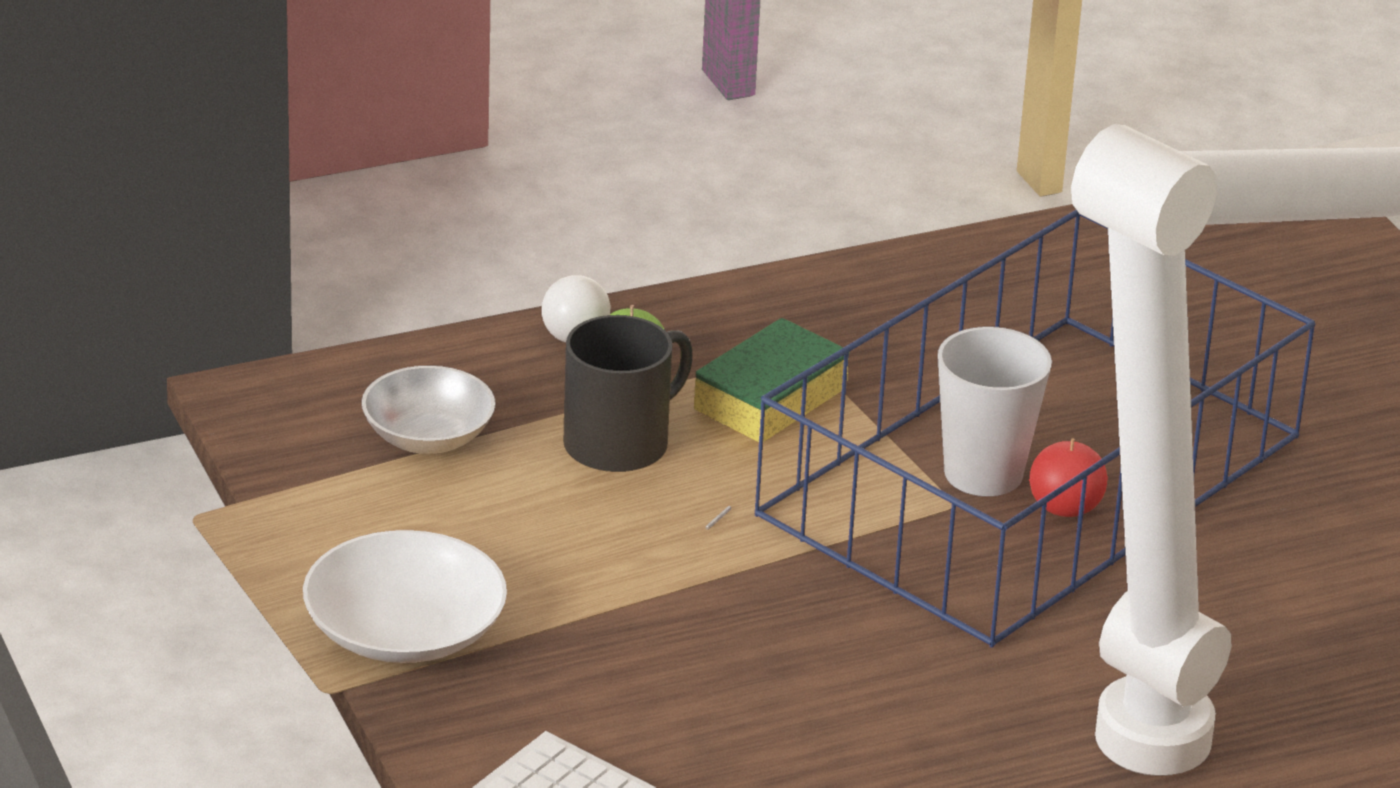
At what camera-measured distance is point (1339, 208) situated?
292.7cm

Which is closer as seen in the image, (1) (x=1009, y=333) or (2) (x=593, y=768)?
(2) (x=593, y=768)

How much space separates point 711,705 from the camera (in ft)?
10.24

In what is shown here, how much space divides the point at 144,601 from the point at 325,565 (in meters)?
1.48

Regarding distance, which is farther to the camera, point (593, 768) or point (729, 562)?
point (729, 562)

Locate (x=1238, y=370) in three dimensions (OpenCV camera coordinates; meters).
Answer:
(0.421, -0.018, 3.316)

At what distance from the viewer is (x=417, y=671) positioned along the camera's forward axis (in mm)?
3141

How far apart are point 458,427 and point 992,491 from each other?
16.93 inches

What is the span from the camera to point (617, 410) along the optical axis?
3329mm

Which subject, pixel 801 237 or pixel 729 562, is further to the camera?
pixel 801 237

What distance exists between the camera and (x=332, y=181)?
5385 mm

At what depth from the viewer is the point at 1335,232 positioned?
146.12 inches

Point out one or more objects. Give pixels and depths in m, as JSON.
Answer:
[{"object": "ball", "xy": [573, 304], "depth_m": 3.478}, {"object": "bowl", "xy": [404, 595], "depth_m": 3.209}]

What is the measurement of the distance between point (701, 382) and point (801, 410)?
5.39 inches

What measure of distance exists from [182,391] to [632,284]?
181.6cm

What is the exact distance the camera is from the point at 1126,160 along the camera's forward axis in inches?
107.91

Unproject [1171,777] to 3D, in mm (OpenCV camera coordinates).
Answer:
(342, 278, 3074)

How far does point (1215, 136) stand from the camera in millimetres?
5570
